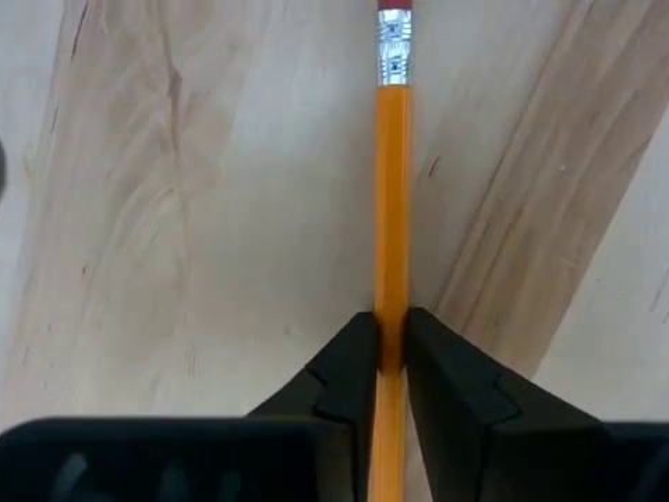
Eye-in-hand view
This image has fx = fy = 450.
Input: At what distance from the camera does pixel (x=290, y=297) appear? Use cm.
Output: 10.0 cm
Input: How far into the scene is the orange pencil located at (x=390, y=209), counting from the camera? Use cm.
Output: 8.7 cm
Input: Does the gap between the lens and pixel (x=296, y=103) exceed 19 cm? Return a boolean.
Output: False
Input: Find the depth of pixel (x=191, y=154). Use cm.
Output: 9.5 cm
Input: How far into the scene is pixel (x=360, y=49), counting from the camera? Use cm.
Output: 8.6 cm
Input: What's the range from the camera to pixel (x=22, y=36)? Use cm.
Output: 9.2 cm
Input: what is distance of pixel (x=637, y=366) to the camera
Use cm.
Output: 9.8 cm
